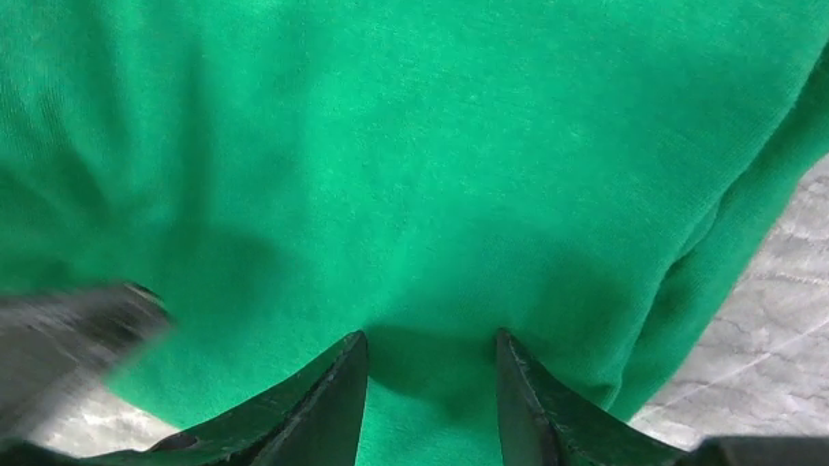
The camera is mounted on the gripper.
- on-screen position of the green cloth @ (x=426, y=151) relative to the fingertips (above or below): Above.
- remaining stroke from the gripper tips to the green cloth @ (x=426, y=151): 2.0 centimetres.
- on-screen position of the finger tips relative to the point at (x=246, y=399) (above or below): Above.
